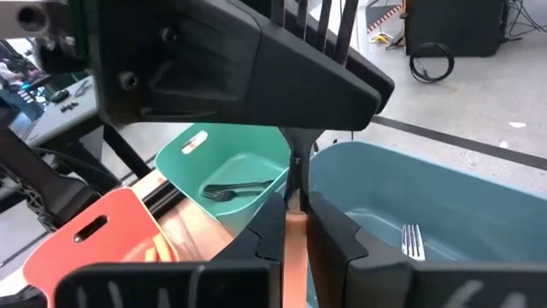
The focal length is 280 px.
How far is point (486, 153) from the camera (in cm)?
137.2
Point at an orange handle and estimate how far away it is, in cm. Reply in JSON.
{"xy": [295, 224], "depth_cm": 9.2}
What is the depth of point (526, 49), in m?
1.83
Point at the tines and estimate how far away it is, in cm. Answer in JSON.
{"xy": [325, 26], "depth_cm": 9.0}
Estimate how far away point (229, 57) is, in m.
0.08
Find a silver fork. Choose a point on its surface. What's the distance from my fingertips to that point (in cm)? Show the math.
Where the fingertips would meet: at (298, 201), depth ≈ 10.9 cm
Silver fork: at (412, 242), depth ≈ 33.7 cm
Ahead = object depth - fingertip depth = 33.7 - 10.9 = 22.8 cm
Right of the fingertips ≈ 16.2 cm
Down from the fingertips ≈ 8.9 cm
Total distance = √(ahead² + right² + down²) = √(22.8² + 16.2² + 8.9²) = 29.4 cm
